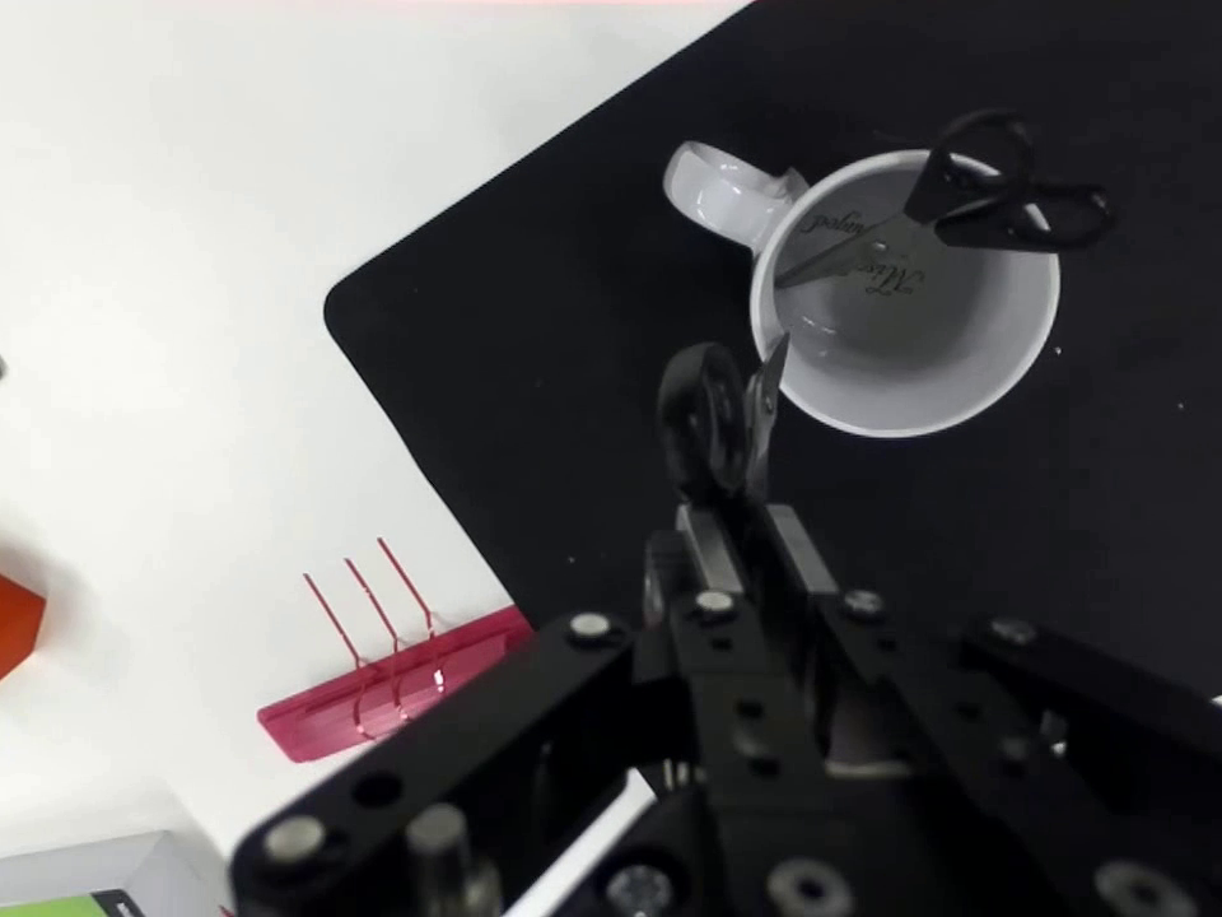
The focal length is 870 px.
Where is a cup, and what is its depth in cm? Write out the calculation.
Location: (937, 371)
Endpoints: (698, 142), (1003, 395)
Span in pixels = sqrt((1003 - 698)^2 + (395 - 142)^2) = 396 px
Actual span: about 13.6 cm
Distance from the camera = focal length * actual span / span in pixels = 870 * 13.6 / 396 = 29.9 cm
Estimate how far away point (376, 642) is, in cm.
48.3
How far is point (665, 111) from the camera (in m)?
0.35
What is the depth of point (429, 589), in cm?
46.2
